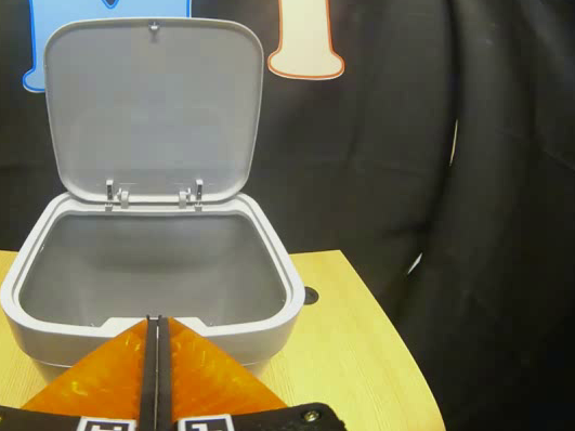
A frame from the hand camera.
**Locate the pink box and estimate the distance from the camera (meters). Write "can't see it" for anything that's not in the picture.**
can't see it

**In this picture, how far from the camera is the bin seen at (148, 287)? Use a full sentence. Write "can't see it" for anything that's not in the picture.**
From the look of it, the bin seen at (148, 287) is 0.373m from the camera.

**how far between the spot at pixel (205, 290) and the spot at pixel (93, 145)
Use a full sentence.**
distance from the spot at pixel (205, 290) to the spot at pixel (93, 145) is roughly 0.231m

